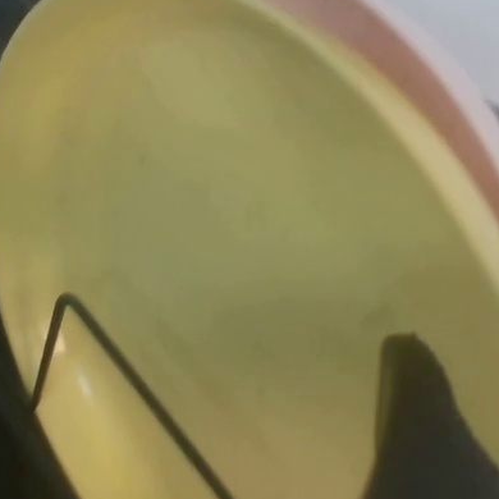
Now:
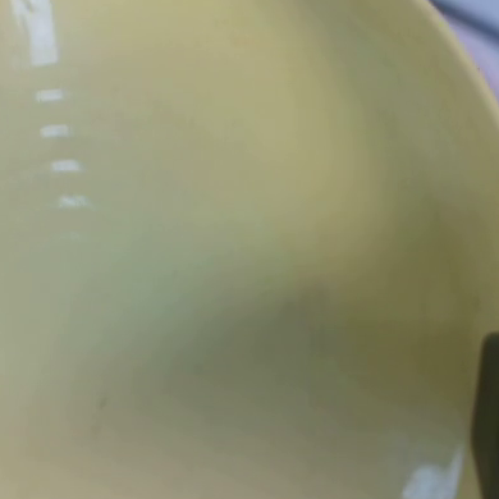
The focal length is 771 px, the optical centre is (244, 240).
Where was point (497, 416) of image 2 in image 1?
on the gripper
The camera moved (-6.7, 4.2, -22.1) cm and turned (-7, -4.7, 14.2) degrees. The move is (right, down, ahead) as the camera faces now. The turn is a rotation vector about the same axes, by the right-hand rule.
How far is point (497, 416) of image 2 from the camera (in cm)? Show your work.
In image 1: it moves with the camera, so can't triangulate
Depth by eye: about 10.9 cm
